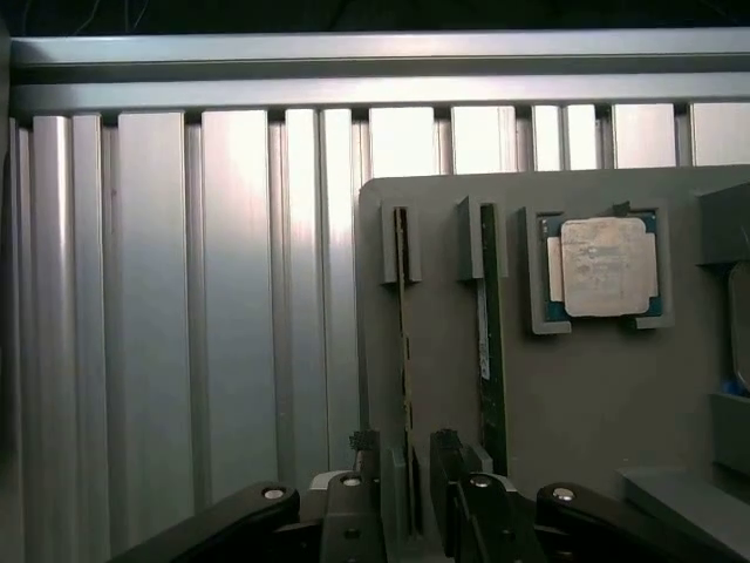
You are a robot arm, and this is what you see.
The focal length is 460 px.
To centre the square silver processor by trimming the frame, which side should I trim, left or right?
Left
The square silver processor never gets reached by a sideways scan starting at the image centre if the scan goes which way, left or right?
Left
